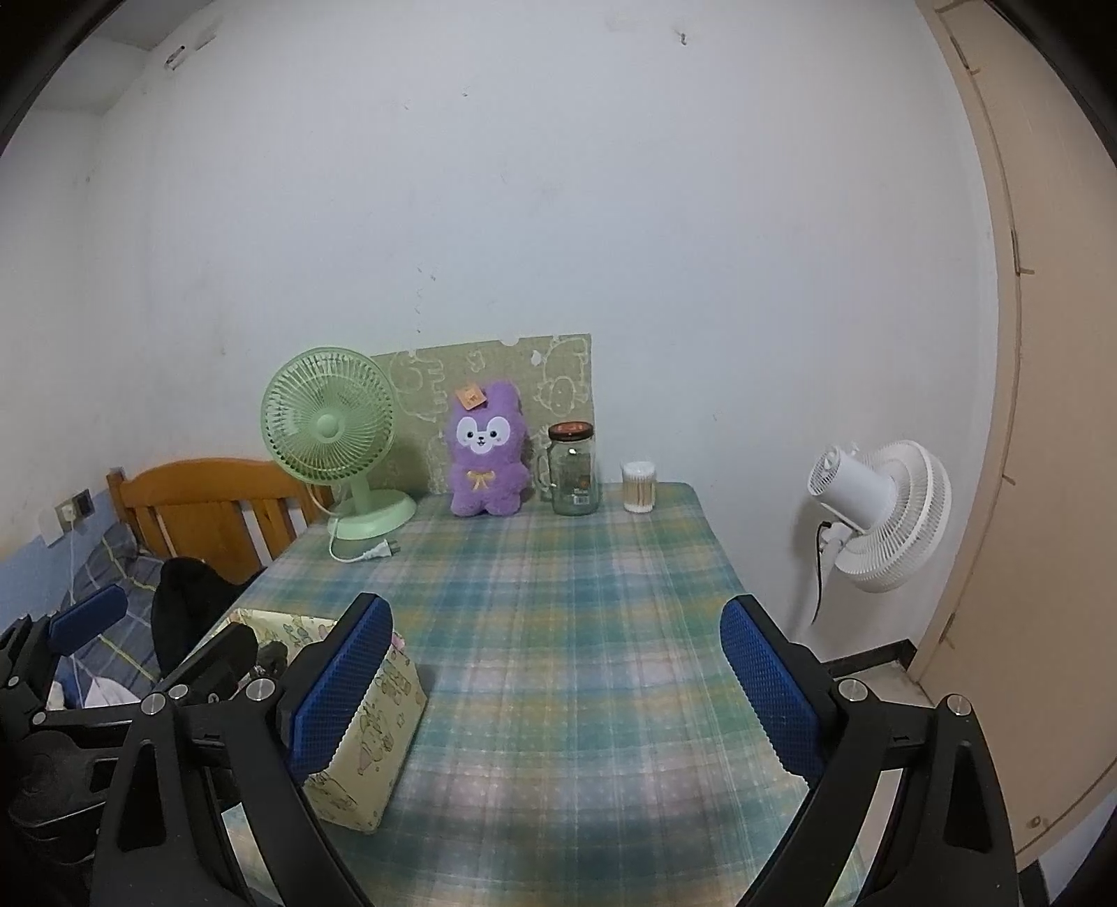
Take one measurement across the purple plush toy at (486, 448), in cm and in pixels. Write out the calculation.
Real size ≈ 12.7 cm
Edge pixels: (449, 452), (522, 446)
Size in the image = √((522 - 449)² + (452 - 446)²) = 73 px
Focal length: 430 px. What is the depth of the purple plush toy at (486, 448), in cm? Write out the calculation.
Depth = focal length · real size / size in the image = 430 · 12.7 / 73 = 74.8 cm
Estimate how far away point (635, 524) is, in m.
0.664
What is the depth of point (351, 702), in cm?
8.2
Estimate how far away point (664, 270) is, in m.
0.667
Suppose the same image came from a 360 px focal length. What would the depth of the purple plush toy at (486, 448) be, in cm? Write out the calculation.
Depth = focal length · real size / size in the image = 360 · 12.7 / 73 = 62.6 cm
